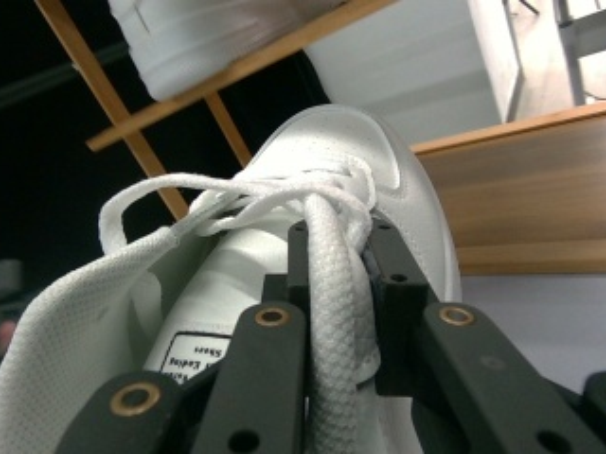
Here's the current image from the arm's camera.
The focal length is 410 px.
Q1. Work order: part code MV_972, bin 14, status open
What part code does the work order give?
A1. The part code is MV_972.

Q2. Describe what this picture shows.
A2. A dark two-fingered gripper is at the laces of a white shoe, with wooden slats and another pale object in the background.

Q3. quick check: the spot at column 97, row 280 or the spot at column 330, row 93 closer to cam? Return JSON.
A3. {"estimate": "spot at column 97, row 280"}

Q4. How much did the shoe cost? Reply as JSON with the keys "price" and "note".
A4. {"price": null, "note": "The price can't be told from the photo."}

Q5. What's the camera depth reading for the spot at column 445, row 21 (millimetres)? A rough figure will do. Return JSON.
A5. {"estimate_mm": 1640}

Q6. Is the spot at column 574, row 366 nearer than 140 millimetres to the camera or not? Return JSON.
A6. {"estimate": false}

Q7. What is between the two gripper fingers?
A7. A white shoelace.

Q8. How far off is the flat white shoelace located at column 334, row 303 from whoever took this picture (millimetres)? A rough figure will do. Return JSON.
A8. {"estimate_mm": 76}

